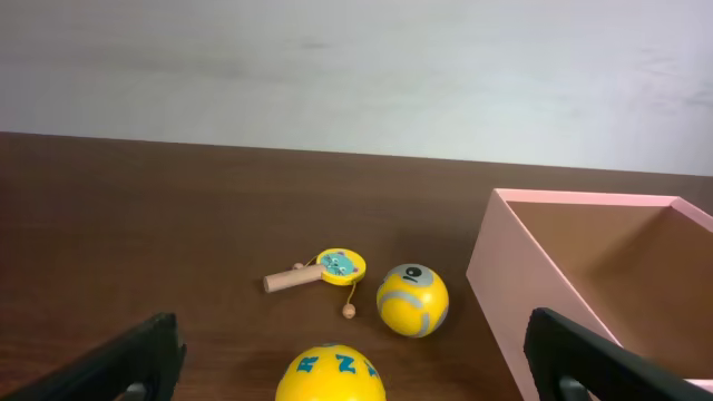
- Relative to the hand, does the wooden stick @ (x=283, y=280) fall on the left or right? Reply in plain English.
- Aligning the TCP with the wooden stick @ (x=283, y=280) requires a shift to the left.
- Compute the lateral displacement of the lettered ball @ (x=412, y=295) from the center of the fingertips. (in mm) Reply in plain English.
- To line the gripper up with the lettered ball @ (x=412, y=295), it needs to move 42 millimeters to the right.
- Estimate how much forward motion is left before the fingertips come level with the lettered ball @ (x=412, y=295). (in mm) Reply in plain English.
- For the fingertips to be even with the lettered ball @ (x=412, y=295), the arm must advance 143 millimeters.
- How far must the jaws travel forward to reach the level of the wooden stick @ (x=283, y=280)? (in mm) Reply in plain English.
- The forward distance from the fingertips along the gripper's pointing direction to the wooden stick @ (x=283, y=280) is 191 millimeters.
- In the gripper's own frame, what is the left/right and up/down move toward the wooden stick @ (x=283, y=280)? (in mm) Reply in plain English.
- To center the wooden stick @ (x=283, y=280) on the tool axis, the gripper moves 66 millimeters to the left and 135 millimeters down.
